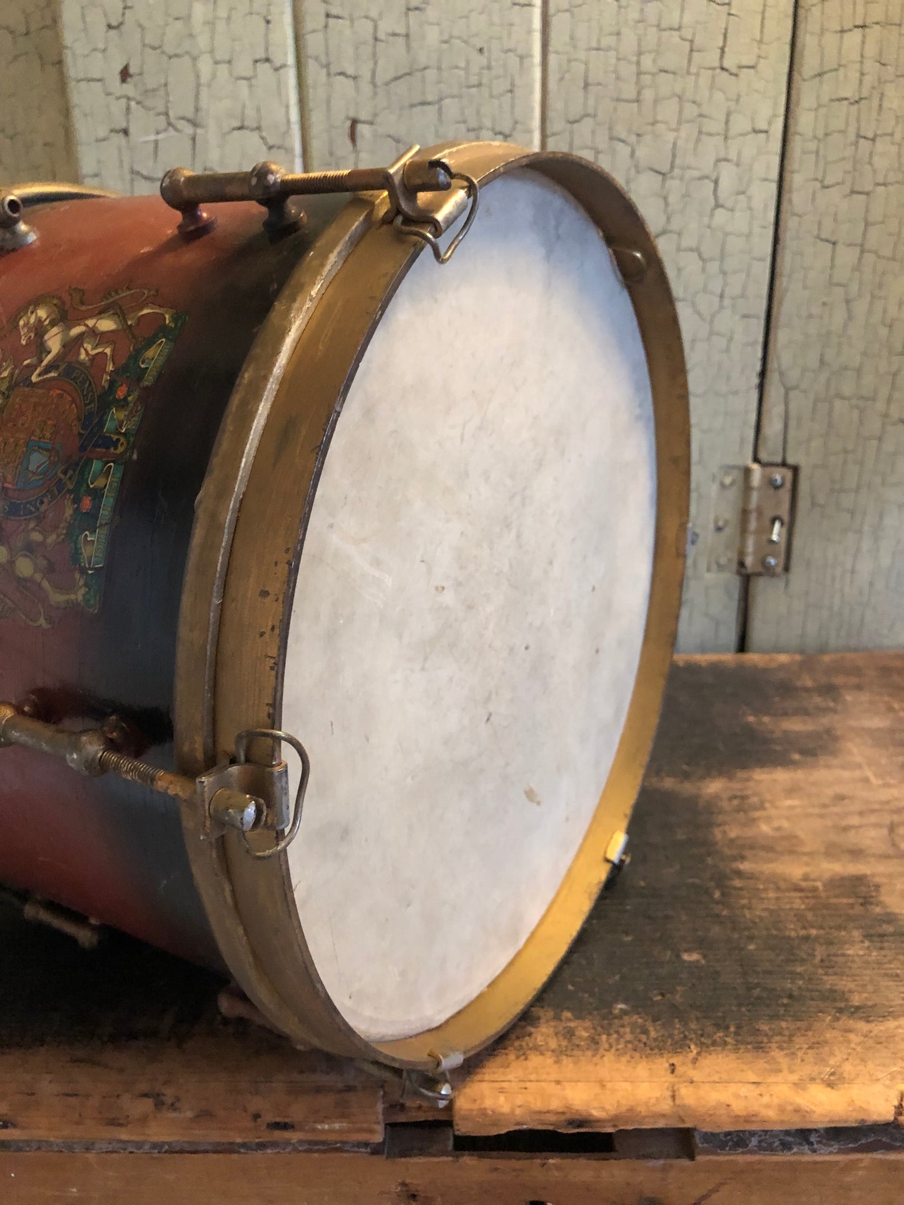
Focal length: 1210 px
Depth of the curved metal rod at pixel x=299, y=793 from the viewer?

Approx. 433 millimeters

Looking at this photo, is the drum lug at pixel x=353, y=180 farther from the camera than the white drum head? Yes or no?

No

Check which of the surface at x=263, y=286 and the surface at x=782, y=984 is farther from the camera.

The surface at x=782, y=984

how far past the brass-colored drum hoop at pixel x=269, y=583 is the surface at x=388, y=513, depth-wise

Approx. 64 millimeters

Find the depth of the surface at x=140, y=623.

Approx. 461 millimeters

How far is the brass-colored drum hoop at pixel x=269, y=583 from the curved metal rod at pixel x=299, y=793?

Approx. 76 millimeters

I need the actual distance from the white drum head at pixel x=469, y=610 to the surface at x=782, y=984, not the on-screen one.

Approx. 275 millimeters

